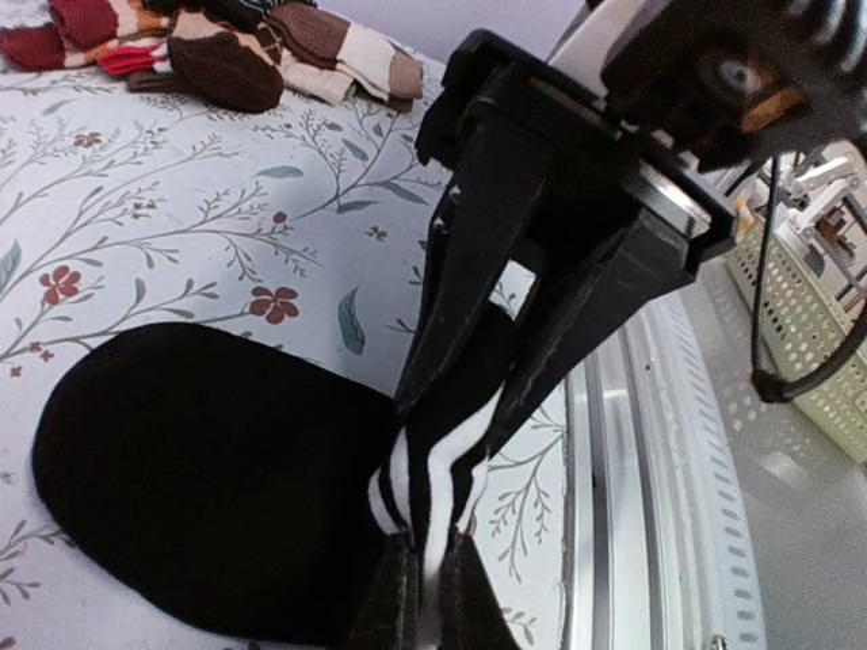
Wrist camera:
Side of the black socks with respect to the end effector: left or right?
left
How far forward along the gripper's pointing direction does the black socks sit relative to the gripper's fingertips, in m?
0.010
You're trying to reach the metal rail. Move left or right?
right
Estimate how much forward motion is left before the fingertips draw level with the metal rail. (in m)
0.052
